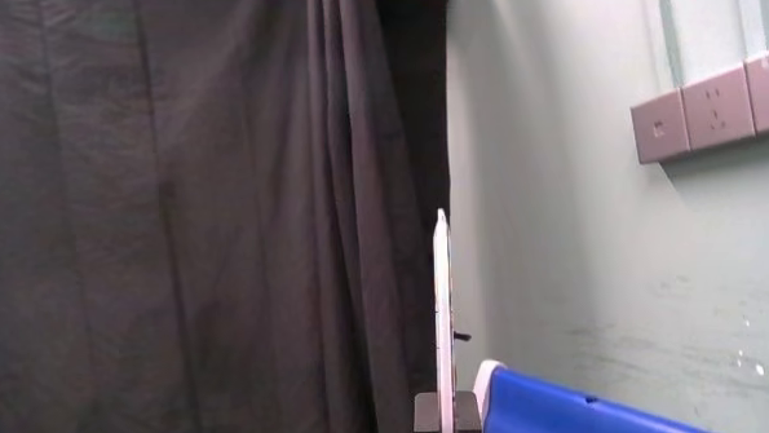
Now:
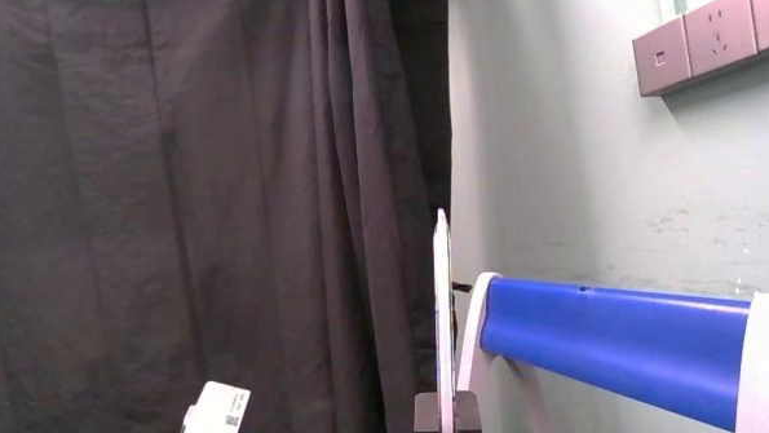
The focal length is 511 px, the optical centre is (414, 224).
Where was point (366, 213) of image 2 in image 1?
[365, 273]
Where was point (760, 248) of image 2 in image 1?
[762, 323]
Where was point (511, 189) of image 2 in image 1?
[509, 240]
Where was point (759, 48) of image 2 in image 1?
[757, 129]
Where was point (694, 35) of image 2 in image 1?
[692, 109]
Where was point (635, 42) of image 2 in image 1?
[633, 109]
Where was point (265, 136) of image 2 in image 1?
[263, 187]
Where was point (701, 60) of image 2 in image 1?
[699, 134]
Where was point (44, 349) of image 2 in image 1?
[33, 406]
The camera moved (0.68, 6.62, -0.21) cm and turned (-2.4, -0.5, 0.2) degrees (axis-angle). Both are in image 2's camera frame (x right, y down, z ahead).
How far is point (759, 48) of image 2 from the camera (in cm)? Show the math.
Same point in image 1: (757, 129)
Lens distortion: small
Corrected for the turn = (757, 129) rotated by (2.4, 0.5, -0.2) degrees = (766, 105)
Shift in y = 105 - 48 = 57 px
Pixels from centre = 105 - 224 = -119 px
Depth = (focal length · move down - pixels from centre · move ahead) / shift = (511 · 6.62 - (-119) · (-0.21)) / 57 = (3382.82 - 24.99) / 57 = 3357.83 / 57 = 58.9 cm
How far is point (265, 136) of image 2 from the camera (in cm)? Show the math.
Same point in image 1: (263, 187)
Lens distortion: small
Corrected for the turn = (263, 187) rotated by (2.4, 0.5, -0.2) degrees = (267, 166)
Shift in y = 166 - 136 = 30 px
Pixels from centre = 166 - 224 = -58 px
Depth = (focal length · move down - pixels from centre · move ahead) / shift = (511 · 6.62 - (-58) · (-0.21)) / 30 = (3382.82 - 12.18) / 30 = 3370.64 / 30 = 112.4 cm
